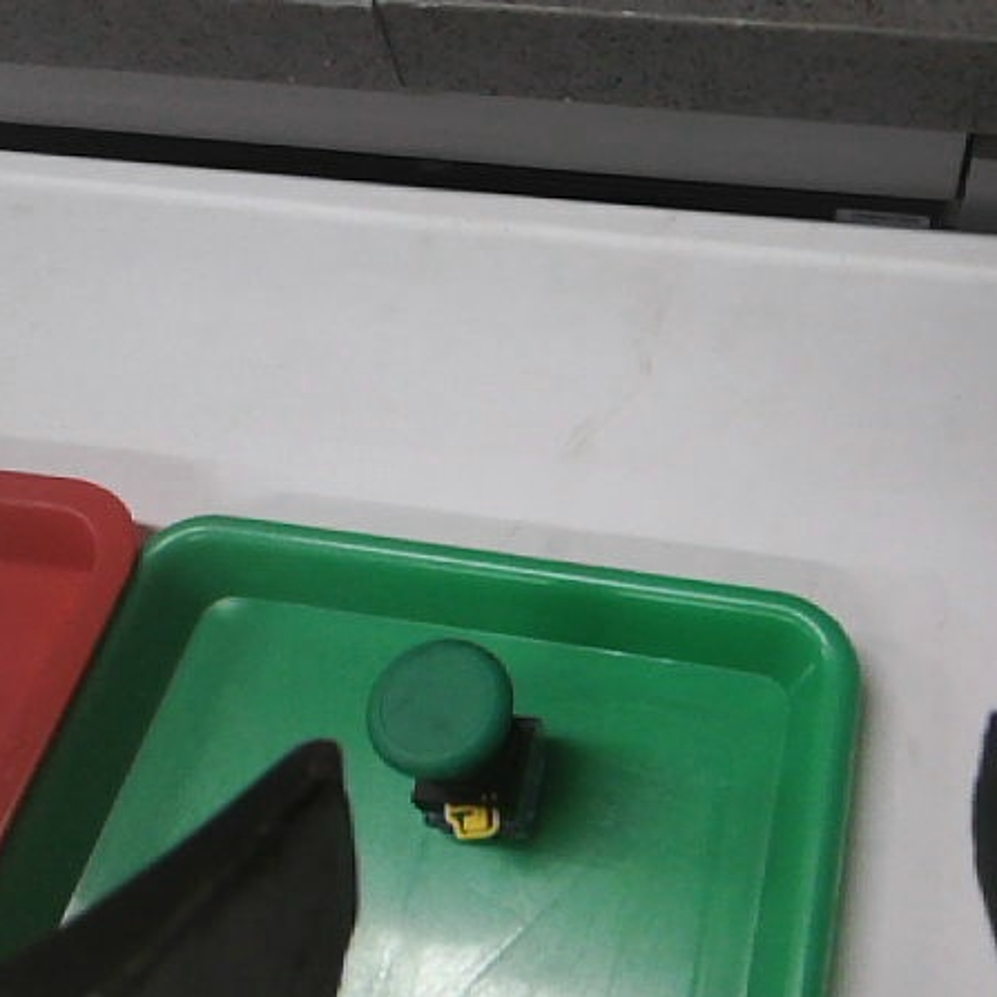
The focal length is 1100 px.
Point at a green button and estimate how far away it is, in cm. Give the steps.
Pixel: (442, 703)
Edge pixels: (369, 710), (511, 710)
Size in pixels = 511 − 369 = 142 px
Physical size ≈ 3.7 cm
Distance from the camera = focal length × physical size / size in pixels = 1100 × 3.7 / 142 = 28.7 cm
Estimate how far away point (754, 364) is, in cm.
43.1
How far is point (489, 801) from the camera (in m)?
0.312
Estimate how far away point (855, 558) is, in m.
0.384
